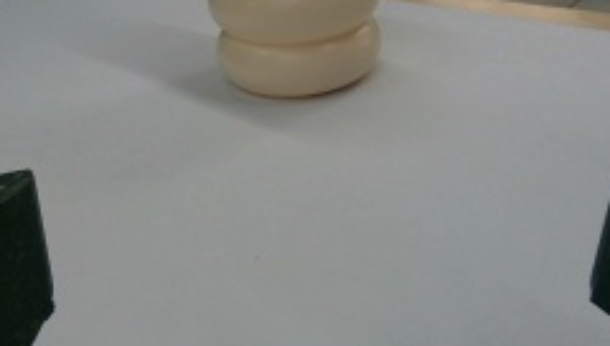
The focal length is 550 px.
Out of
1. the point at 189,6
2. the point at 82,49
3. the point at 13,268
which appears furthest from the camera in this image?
the point at 189,6

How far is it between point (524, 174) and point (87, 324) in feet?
0.628

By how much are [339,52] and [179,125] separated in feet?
0.329

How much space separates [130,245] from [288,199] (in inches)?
2.77

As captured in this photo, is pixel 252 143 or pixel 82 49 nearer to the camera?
pixel 252 143

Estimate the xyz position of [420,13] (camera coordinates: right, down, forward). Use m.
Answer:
(0.091, -0.126, 0.449)

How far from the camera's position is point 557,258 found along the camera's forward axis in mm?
202

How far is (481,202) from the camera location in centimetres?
23.4

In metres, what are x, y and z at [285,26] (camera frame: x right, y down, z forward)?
(-0.011, -0.079, 0.302)

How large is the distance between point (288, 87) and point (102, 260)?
0.497 feet

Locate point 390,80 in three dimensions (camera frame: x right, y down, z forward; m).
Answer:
(0.052, -0.057, 0.344)

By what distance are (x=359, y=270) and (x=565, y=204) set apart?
0.092m

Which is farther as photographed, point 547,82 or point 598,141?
point 547,82

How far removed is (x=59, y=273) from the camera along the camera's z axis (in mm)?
214

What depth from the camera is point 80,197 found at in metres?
0.259

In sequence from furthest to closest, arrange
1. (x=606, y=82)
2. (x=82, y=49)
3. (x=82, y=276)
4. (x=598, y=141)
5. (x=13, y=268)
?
(x=82, y=49), (x=606, y=82), (x=598, y=141), (x=82, y=276), (x=13, y=268)

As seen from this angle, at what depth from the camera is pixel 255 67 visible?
1.052ft

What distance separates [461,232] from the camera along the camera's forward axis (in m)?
0.219

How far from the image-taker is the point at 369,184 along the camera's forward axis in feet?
0.826

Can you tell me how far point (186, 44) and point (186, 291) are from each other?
0.272m

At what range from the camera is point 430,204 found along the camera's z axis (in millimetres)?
235

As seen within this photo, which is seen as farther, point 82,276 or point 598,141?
point 598,141

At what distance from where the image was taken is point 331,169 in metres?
0.263
